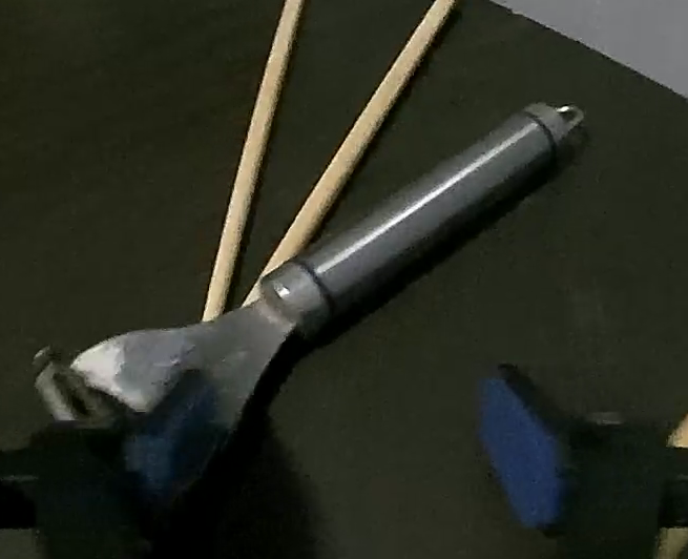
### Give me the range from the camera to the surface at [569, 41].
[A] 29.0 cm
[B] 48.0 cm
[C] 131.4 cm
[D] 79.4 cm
A

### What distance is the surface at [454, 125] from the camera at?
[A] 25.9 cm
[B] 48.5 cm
A

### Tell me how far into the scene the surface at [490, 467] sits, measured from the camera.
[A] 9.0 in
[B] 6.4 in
B

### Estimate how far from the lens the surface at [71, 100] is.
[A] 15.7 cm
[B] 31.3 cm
B

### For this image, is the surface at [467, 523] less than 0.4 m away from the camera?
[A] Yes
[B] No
A

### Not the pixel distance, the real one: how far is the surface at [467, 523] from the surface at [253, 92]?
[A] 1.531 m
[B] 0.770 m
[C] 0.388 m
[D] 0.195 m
D

